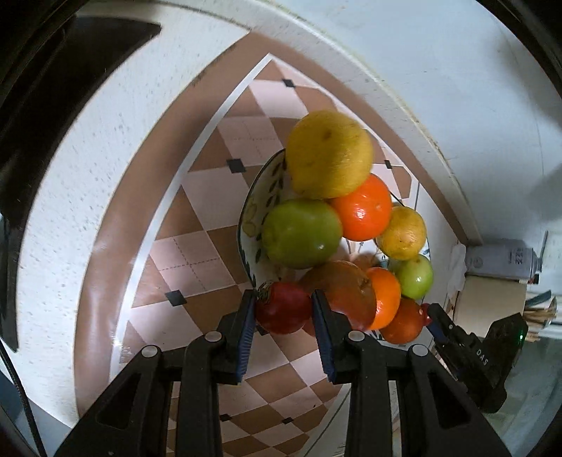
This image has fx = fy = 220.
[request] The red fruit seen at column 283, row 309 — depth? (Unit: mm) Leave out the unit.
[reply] 102
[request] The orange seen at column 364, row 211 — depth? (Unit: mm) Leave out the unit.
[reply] 163
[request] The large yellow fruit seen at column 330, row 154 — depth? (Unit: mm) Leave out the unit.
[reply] 119
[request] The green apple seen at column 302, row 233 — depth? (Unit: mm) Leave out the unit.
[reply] 138
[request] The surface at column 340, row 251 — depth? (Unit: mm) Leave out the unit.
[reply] 212
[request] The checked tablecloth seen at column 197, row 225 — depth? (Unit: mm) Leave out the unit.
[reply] 161
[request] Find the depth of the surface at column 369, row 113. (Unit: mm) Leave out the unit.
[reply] 241
